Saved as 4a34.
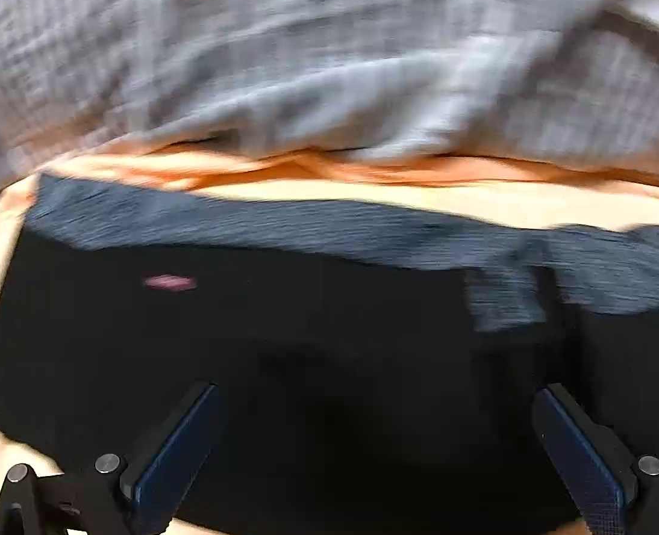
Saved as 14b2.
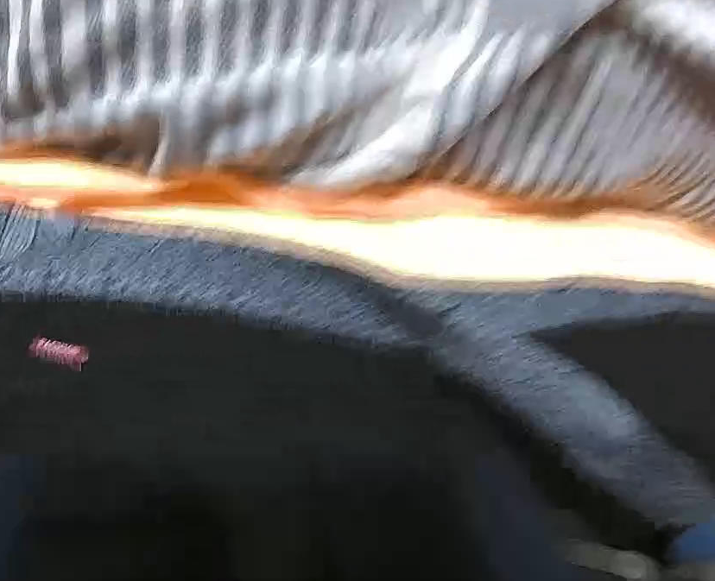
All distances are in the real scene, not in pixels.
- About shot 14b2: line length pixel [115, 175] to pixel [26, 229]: 5.2 cm
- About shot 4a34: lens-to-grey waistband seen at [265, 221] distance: 23.0 cm
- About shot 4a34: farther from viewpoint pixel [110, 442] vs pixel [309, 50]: Pixel [309, 50]
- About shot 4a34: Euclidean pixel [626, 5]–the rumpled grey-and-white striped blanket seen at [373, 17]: 14.4 cm
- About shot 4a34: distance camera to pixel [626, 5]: 11.1 cm
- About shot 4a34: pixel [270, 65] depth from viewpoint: 18.2 cm
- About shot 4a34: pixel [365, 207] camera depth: 23.4 cm
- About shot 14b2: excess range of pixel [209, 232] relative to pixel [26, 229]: 4.5 cm
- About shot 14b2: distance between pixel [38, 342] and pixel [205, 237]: 9.8 cm
